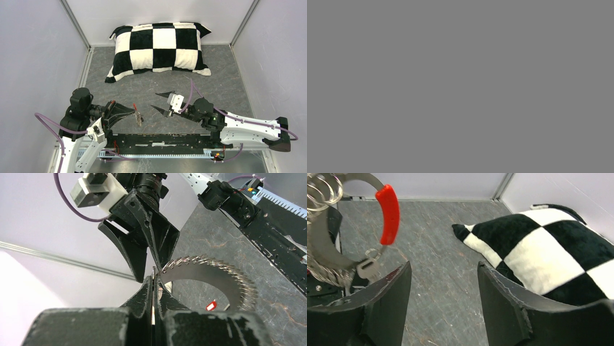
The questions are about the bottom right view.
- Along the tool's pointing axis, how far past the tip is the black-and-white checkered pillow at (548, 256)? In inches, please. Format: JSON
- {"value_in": 8.0}
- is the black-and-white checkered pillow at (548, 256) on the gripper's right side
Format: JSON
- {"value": true}
